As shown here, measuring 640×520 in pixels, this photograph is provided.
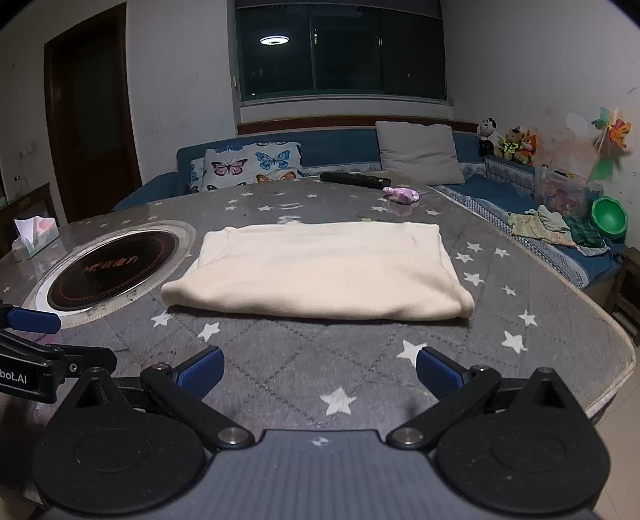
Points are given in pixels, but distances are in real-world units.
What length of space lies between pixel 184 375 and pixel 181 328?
0.167 m

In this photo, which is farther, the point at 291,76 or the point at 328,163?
the point at 291,76

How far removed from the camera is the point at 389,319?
0.237 metres

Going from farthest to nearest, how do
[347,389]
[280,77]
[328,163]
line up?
[280,77] > [328,163] > [347,389]

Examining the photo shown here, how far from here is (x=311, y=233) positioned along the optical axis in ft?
1.102

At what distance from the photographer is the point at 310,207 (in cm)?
49.7

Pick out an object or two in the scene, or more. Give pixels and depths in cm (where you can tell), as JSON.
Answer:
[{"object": "cream garment", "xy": [320, 272], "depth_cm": 26.3}, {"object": "tissue box", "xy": [34, 236]}, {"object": "round black induction cooktop", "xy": [112, 270], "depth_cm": 35.9}, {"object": "pink cloth scrap", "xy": [402, 194], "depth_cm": 48.7}, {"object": "remote", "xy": [354, 178], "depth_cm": 61.1}, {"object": "grey star-patterned table", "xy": [360, 360], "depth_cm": 20.3}]

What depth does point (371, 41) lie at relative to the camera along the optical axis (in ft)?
7.095

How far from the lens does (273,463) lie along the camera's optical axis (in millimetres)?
48

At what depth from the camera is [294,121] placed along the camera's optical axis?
2079mm

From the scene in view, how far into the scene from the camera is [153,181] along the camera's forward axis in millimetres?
1564

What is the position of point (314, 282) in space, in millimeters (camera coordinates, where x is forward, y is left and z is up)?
(255, 5, -4)

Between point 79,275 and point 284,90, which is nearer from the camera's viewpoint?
point 79,275

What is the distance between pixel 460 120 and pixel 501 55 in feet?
2.956

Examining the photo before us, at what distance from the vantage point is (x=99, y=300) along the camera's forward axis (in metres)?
0.290

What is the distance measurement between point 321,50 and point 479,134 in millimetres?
1616

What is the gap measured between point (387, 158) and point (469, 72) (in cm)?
145.0

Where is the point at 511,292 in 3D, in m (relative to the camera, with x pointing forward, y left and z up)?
(0.255, -0.193, -0.015)
